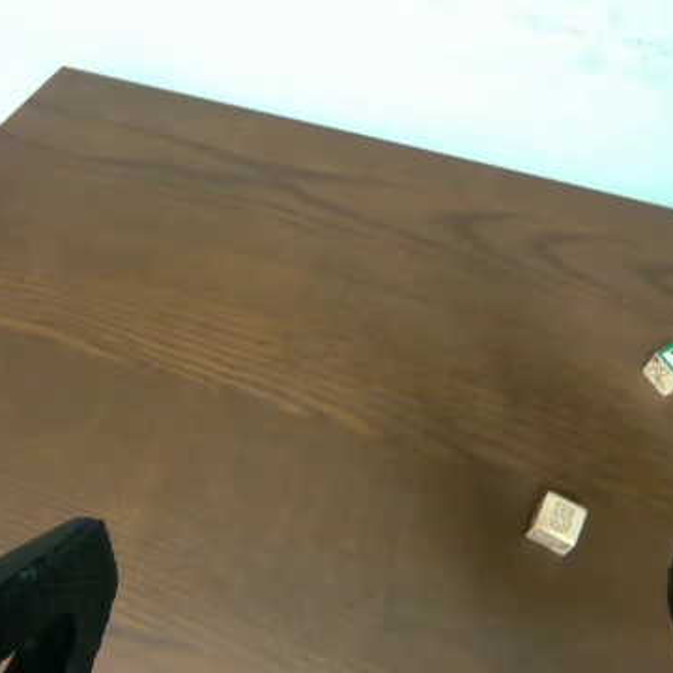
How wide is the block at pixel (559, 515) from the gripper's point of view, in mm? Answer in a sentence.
The block at pixel (559, 515) is approximately 32 mm in width.

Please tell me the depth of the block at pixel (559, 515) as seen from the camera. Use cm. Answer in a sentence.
The distance from the camera to the block at pixel (559, 515) is 42.8 cm.

